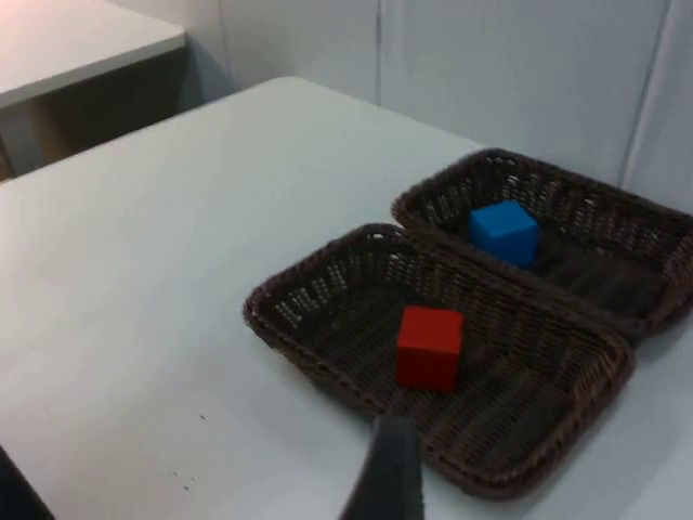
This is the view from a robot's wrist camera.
Prompt: Say which is nearer to the lens: the surface at (68, 55) or the surface at (597, 310).
Response: The surface at (597, 310) is nearer the lens.

Prompt: How far is the surface at (132, 25) from where the picture was taken?
Response: The surface at (132, 25) sits about 136.5 cm away.

Prompt: How much distance separates the camera from the surface at (190, 168)?
Response: 90.6 cm from the camera.

Prompt: How far does the surface at (521, 436) lie from the point of view of this shot?
Response: 51.7 cm or so.

Prompt: How far off is the surface at (571, 421) from whoever took this picture?
Response: Somewhere near 46.4 cm.

Prompt: Guess how far the surface at (355, 87) is from the lens.
Response: Somewhere near 105.9 cm.

Prompt: Q: distance between the surface at (597, 310) and the surface at (132, 25)?
Response: Around 117.5 cm.

Prompt: Can you estimate how far the surface at (190, 168) is from the surface at (68, 55)?
Response: Approximately 52.1 cm.

